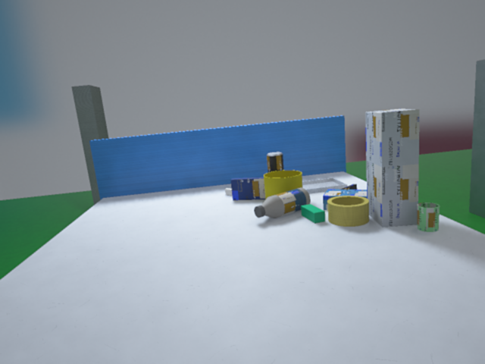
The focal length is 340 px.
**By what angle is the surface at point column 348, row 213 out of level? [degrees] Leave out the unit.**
90

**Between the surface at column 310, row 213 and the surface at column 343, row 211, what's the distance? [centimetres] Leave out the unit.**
9

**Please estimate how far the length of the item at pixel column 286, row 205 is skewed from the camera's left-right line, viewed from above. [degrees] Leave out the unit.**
36

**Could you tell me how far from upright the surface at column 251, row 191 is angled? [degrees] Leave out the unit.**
0

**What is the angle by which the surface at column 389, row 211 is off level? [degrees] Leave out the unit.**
90

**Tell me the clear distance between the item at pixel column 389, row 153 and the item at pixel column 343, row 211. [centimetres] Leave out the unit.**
1

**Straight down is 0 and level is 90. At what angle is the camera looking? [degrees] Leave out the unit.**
78

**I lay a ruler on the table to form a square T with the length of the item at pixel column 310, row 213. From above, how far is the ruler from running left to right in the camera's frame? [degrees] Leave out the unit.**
15

